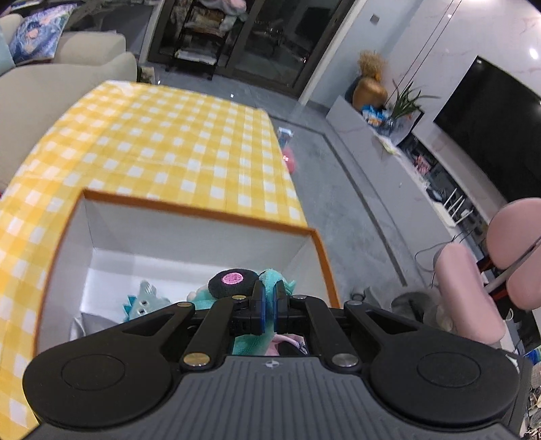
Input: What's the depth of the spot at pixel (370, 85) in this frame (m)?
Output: About 1.88 m.
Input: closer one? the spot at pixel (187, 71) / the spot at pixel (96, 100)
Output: The spot at pixel (96, 100).
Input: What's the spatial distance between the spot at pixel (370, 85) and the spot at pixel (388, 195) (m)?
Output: About 1.07 m.
